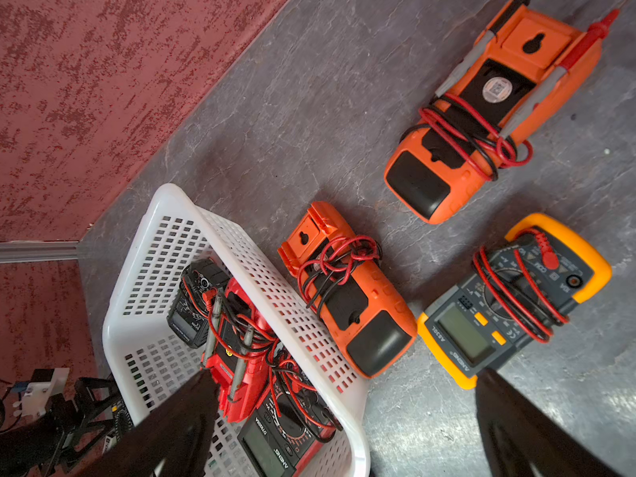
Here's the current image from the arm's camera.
What is the longest measurement of the yellow multimeter near (474, 326), in metres? 0.141 meters
Which is farther from the spot the photo was taken from, the white basket near (183, 234) or the yellow multimeter near (474, 326)? the white basket
